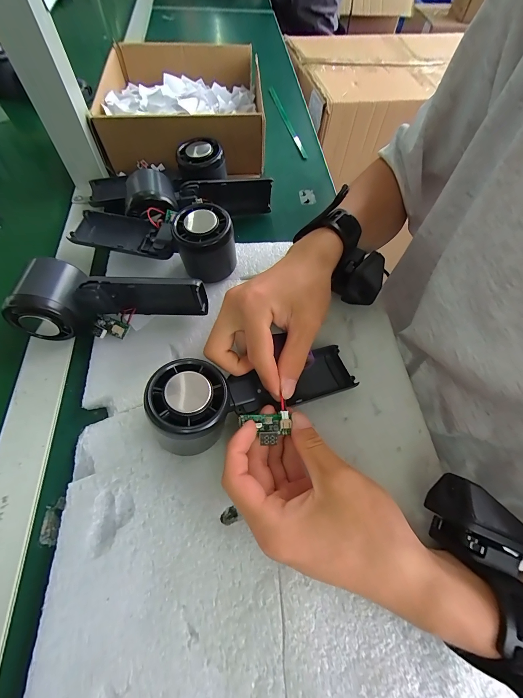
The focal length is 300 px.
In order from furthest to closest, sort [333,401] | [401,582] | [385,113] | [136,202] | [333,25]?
[333,25]
[385,113]
[136,202]
[333,401]
[401,582]

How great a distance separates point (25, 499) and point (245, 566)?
6.58 inches

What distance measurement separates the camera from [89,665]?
0.172m

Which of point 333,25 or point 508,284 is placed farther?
point 333,25

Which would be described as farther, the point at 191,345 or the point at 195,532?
the point at 191,345

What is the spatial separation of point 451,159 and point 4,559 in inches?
18.39

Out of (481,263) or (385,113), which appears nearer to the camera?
(481,263)

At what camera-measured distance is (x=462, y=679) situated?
18.0cm

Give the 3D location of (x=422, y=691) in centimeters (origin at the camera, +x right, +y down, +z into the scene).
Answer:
(9.4, 19.9, 17.6)

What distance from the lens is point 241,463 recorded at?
0.606 ft

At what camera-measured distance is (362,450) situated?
237 mm

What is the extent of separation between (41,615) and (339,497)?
0.193 m

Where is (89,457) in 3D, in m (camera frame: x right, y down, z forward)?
(-0.130, 0.082, 0.228)

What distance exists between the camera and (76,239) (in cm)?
30.0

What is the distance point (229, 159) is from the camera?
0.383 metres

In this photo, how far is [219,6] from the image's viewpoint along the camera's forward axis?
75.5 cm

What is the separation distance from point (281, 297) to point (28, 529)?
0.241 m

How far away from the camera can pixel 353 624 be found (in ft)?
0.616

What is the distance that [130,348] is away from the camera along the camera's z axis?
27.3 cm

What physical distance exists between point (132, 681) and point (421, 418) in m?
0.258

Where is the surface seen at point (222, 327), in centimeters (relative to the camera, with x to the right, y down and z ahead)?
(-2.9, -1.6, 22.2)

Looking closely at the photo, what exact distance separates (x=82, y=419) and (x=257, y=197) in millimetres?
295

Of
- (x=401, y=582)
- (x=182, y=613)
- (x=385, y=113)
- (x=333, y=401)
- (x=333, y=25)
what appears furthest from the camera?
(x=333, y=25)
